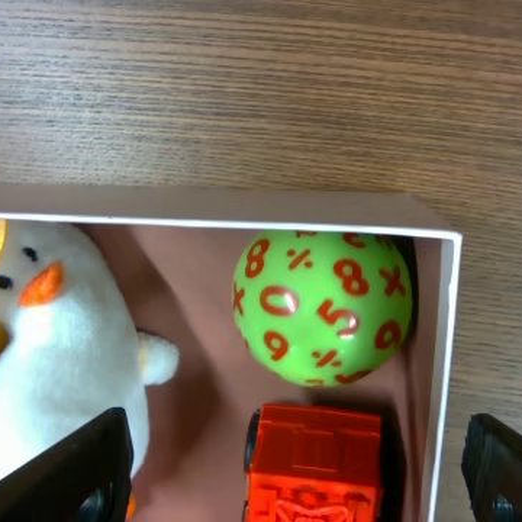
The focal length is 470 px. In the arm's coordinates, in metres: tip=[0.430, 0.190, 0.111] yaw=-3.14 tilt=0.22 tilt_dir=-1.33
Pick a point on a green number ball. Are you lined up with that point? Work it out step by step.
Green number ball: at (325, 290)
Where the gripper would land: (315, 334)
Gap right in the picture ≈ 0.002 m
Gap up in the picture ≈ 0.014 m
Picture right, in the arm's axes = (cos(yaw), sin(yaw)) = (cos(-3.14), sin(-3.14)) = (-1.000, -0.002)
Picture up, in the arm's axes = (-sin(yaw), cos(yaw)) = (0.002, -1.000)
Move = gap right · picture right + gap up · picture up = 0.002 · (-1.000, -0.002) + 0.014 · (0.002, -1.000) = (-0.002, -0.014) m
New position = tip + move = (0.430, 0.190) + (-0.002, -0.014) = (0.428, 0.176) m
Length of the move = √((-0.002)² + (-0.014)²) = 0.014 m
Lined up (within 0.02 m)? 0.014 < 0.02, so yes
